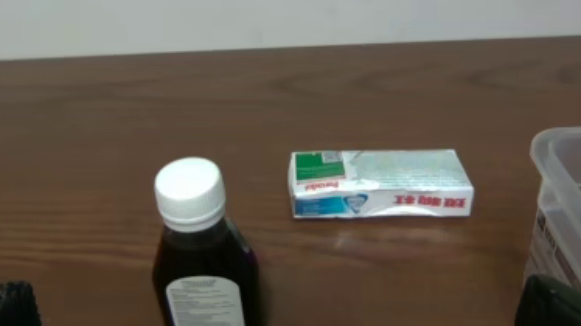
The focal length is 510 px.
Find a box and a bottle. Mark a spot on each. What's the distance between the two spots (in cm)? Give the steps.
Box: at (344, 183), depth ≈ 33.6 cm
Bottle: at (205, 272), depth ≈ 23.2 cm
Offset across the image ≈ 8.4 cm
Depth offset = 33.6 - 23.2 = 10.4 cm
Straight-line distance = √(offset across the image² + depth offset²) = √(8.4² + 10.4²) = 13.4 cm
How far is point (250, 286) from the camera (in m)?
0.251
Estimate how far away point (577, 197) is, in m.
0.206
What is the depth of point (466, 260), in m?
0.312
